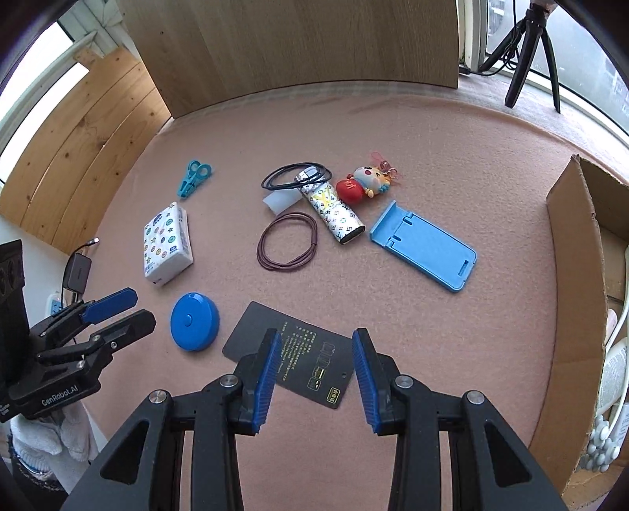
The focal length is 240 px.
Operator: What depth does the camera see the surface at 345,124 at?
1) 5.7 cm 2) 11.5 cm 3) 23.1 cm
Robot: 3
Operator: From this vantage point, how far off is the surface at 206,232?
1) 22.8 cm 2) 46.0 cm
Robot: 1
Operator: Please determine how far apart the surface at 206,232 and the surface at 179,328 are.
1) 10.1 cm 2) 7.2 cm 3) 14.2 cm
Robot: 1
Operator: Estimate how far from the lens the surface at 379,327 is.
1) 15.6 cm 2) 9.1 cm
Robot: 1
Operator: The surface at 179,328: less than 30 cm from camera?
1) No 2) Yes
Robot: 2
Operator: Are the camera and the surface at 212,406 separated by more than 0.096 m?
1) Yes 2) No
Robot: 2
